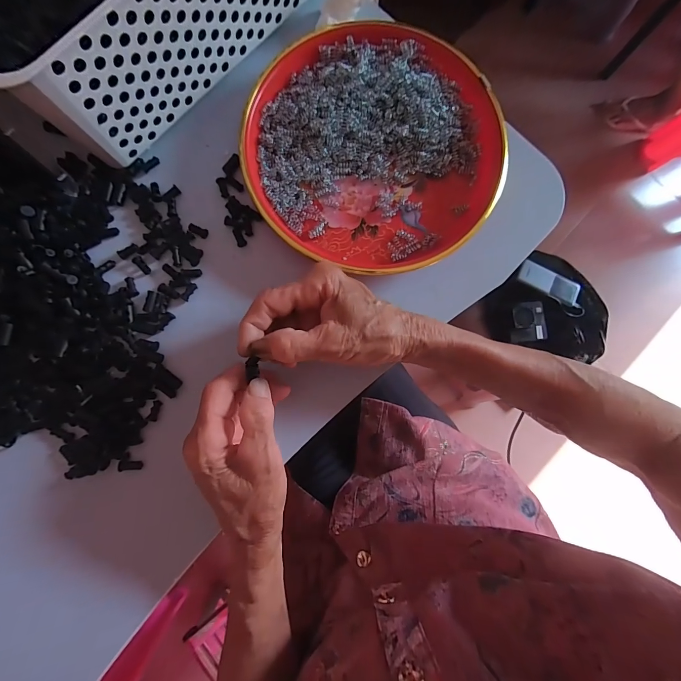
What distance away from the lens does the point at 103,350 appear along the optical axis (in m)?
0.28

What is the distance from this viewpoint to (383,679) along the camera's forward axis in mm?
200

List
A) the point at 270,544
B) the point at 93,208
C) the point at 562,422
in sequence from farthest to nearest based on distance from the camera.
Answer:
1. the point at 93,208
2. the point at 562,422
3. the point at 270,544

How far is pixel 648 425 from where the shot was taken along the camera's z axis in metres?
0.24

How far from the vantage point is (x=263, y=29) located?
12.06 inches

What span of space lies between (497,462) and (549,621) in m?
0.27

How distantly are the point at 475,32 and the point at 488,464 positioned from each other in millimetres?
1613

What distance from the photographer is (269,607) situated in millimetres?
256

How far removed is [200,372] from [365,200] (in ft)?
0.69

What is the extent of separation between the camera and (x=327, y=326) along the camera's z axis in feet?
0.74

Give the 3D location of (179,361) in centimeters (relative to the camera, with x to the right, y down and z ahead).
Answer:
(-13.6, 1.8, 29.1)

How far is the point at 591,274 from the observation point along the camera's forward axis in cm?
136.8

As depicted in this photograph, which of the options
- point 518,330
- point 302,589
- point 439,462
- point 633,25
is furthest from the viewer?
point 633,25

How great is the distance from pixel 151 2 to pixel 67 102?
3.27 inches

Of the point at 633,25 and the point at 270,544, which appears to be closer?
the point at 270,544

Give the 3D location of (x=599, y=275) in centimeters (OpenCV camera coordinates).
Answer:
(101.8, -25.6, 135.4)

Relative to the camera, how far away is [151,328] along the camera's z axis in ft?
0.95

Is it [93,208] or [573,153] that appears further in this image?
[573,153]

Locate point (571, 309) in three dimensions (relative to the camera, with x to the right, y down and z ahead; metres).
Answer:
(0.469, -0.062, 0.699)

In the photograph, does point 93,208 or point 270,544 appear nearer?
point 270,544

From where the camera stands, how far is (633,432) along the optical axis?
242mm

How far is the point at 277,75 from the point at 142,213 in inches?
6.53

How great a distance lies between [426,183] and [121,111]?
9.86 inches
